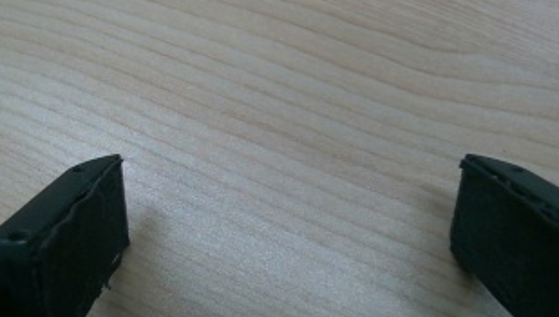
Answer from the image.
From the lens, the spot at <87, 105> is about 11.6 cm away.
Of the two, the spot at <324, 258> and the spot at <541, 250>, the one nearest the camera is the spot at <541, 250>.
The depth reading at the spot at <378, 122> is 11.7 cm.
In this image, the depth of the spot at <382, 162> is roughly 11.1 cm.
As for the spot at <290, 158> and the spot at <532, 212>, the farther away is the spot at <290, 158>.
